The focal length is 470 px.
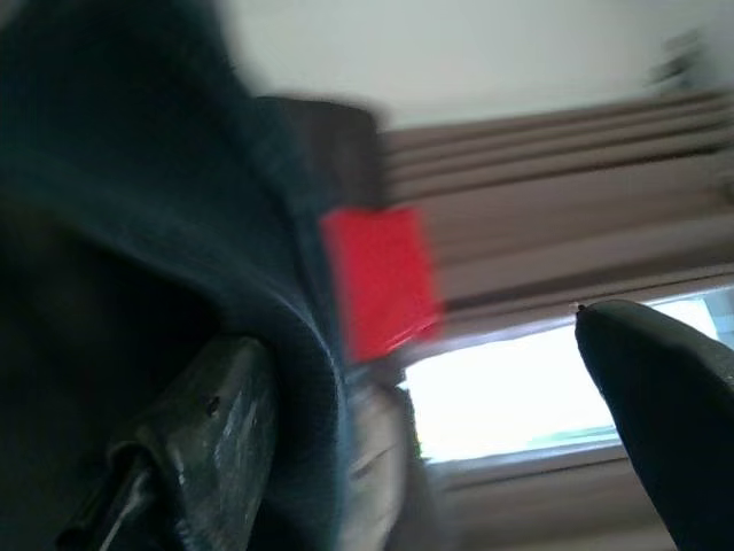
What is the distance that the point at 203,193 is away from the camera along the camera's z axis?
8.6 centimetres

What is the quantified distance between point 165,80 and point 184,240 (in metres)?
0.030

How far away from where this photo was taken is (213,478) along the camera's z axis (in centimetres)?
6.3

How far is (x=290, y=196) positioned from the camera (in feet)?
0.305

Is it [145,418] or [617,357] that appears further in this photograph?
[617,357]

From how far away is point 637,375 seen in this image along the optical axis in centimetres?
8.3

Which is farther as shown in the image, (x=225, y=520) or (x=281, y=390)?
(x=281, y=390)

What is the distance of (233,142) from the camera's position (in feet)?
0.293

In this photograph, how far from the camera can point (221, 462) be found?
65 millimetres

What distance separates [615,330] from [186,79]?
0.309 feet

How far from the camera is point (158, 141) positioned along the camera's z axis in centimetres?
8.4

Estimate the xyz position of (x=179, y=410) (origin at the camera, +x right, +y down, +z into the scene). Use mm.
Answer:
(-26, 19, 63)

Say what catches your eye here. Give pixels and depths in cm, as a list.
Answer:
- dark cloth (139, 231): 7.8 cm

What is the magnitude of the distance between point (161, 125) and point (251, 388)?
0.050 meters

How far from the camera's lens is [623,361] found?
0.283 feet

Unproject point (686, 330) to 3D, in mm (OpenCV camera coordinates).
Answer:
(53, 10, 77)

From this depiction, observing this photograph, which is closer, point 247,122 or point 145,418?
point 145,418

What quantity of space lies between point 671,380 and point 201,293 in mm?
81
